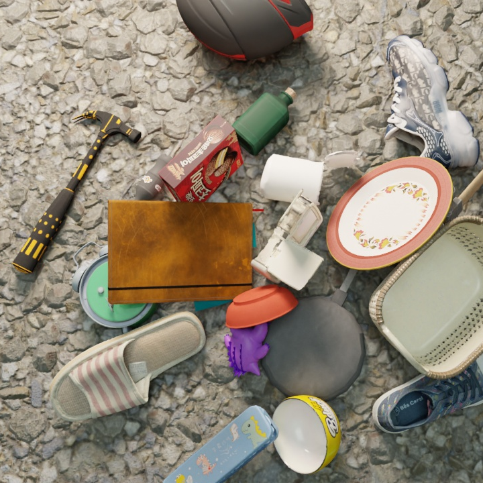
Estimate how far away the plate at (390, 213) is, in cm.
100.6
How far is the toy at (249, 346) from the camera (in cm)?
99.9
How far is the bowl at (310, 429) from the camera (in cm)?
96.3
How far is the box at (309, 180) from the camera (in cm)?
106.1
